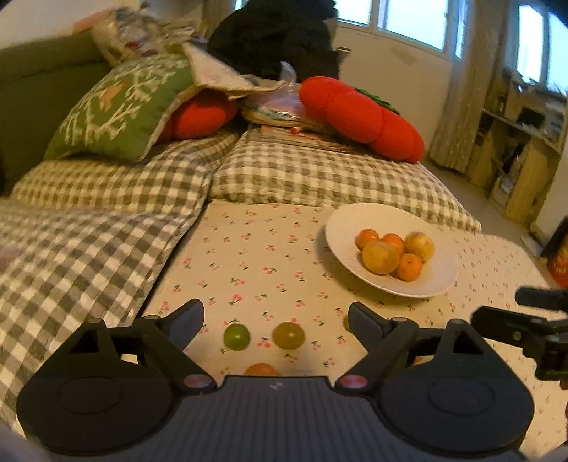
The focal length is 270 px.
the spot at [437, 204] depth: 482mm
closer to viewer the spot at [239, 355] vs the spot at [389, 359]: the spot at [389, 359]
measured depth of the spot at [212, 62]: 512mm
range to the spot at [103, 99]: 388mm
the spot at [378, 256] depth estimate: 318mm
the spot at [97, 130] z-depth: 386mm
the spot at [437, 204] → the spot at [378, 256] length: 288mm
